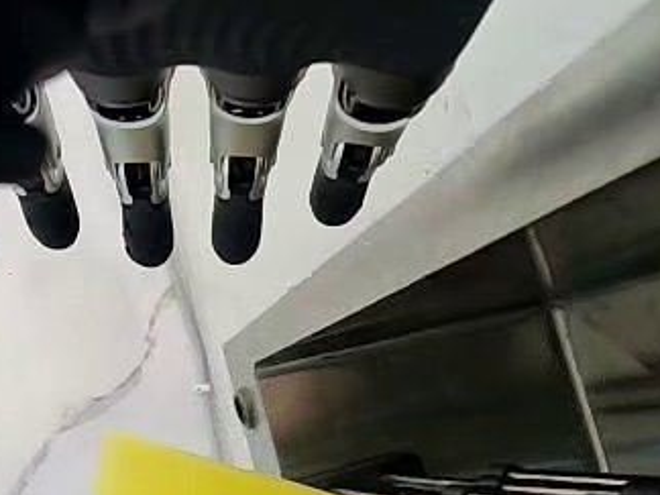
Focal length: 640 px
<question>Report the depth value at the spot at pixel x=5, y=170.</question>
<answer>0.064 m</answer>
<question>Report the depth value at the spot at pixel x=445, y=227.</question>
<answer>0.199 m</answer>
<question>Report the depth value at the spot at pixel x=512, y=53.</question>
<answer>0.188 m</answer>
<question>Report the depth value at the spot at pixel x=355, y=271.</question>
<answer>0.247 m</answer>
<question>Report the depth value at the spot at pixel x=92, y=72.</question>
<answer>0.097 m</answer>
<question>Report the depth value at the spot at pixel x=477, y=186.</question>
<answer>0.186 m</answer>
